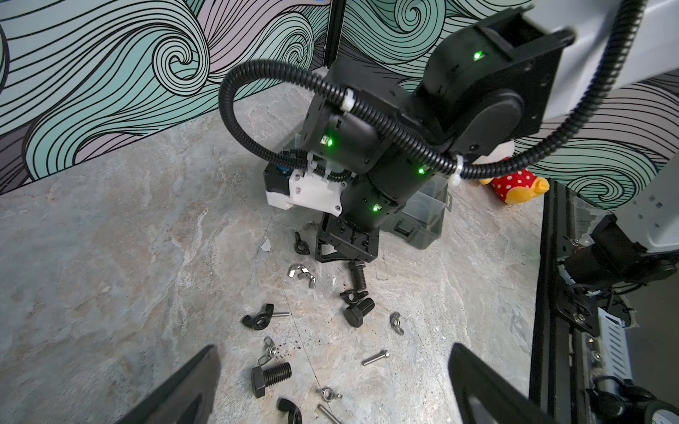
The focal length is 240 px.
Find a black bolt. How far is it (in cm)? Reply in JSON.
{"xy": [265, 377], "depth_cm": 25.3}
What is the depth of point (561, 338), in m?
0.37
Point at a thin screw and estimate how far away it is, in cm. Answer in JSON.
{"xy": [383, 354], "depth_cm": 30.2}
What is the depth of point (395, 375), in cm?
29.3
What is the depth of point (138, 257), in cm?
31.2
